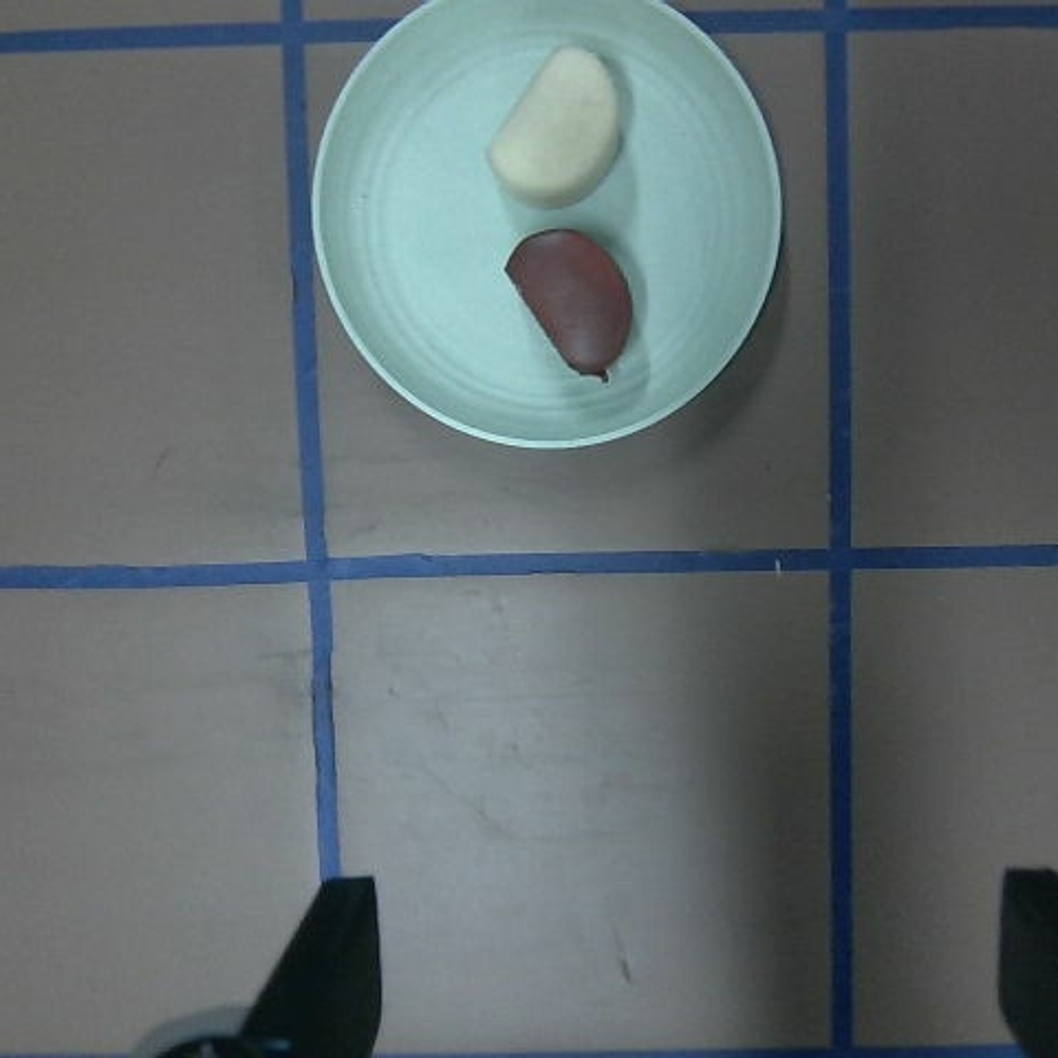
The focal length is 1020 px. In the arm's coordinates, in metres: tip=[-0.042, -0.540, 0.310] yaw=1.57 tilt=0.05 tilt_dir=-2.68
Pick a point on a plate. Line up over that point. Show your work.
Plate: at (417, 230)
Spot straight below the gripper: (644, 611)
Error right in the picture ~ -0.101 m
Error up in the picture ~ 0.174 m
Picture right, in the arm's axes = (cos(yaw), sin(yaw)) = (cos(1.57), sin(1.57)) = (0.001, 1.000)
Picture up, in the arm's axes = (-sin(yaw), cos(yaw)) = (-1.000, 0.001)
Move = error right * picture right + error up * picture up = -0.101 * (0.001, 1.000) + 0.174 * (-1.000, 0.001) = (-0.174, -0.101) m
New position = tip + move = (-0.042, -0.540) + (-0.174, -0.101) = (-0.216, -0.641) m
Distance to move = sqrt((-0.174)**2 + (-0.101)**2) = 0.201 m
Already lined up (within 0.02 m)? 0.201 >= 0.02, so no
